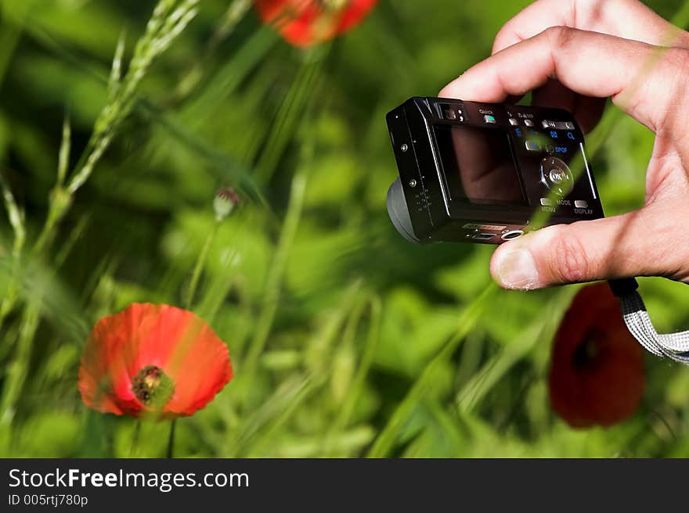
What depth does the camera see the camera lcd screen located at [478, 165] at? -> about 55.4 centimeters
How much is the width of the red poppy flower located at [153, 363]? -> about 6.2 centimeters
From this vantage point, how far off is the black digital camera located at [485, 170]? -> about 55.5 centimeters
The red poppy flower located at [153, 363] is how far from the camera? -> about 53.6 centimeters
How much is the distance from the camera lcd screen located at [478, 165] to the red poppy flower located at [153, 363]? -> about 16.3 centimeters
